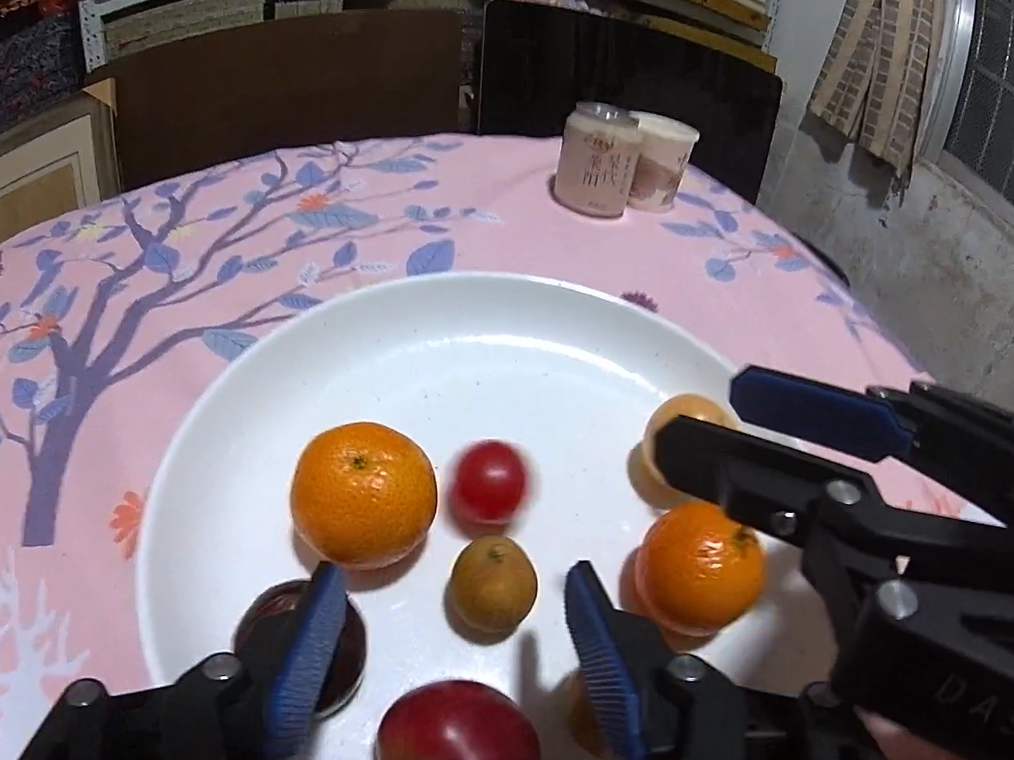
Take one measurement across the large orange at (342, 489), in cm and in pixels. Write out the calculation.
Physical size ≈ 4.5 cm
Edges: (293, 473), (433, 520)
Size in the image = sqrt((433 - 293)^2 + (520 - 473)^2) = 148 px
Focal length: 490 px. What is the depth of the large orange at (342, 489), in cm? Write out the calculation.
Depth = focal length * physical size / size in the image = 490 * 4.5 / 148 = 14.9 cm
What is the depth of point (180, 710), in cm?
6.2
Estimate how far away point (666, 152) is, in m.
0.34
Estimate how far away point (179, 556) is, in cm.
13.4
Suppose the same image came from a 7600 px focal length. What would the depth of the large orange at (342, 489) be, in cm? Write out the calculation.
Depth = focal length * physical size / size in the image = 7600 * 4.5 / 148 = 231.1 cm
